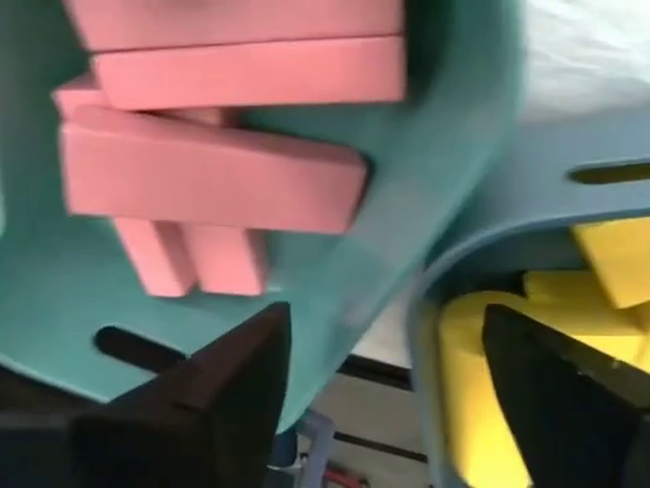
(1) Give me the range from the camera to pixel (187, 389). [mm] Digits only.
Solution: 65
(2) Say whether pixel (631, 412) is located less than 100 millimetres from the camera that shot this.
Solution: Yes
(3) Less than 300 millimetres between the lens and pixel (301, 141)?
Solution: Yes
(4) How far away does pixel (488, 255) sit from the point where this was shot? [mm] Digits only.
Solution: 141
